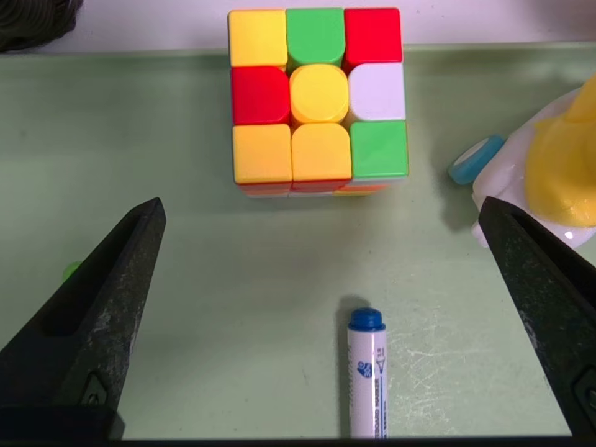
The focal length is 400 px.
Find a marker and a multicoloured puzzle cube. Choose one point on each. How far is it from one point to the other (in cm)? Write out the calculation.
Marker: pixel (364, 328), depth ≈ 16.4 cm
Multicoloured puzzle cube: pixel (318, 85), depth ≈ 12.6 cm
Gap across the image ≈ 8.9 cm
Depth gap = 16.4 − 12.6 = 3.8 cm
Total distance = √(gap across the image² + depth gap²) = √(8.9² + 3.8²) = 9.7 cm
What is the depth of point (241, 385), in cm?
17.6
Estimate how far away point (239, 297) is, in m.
0.178
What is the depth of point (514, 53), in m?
0.179
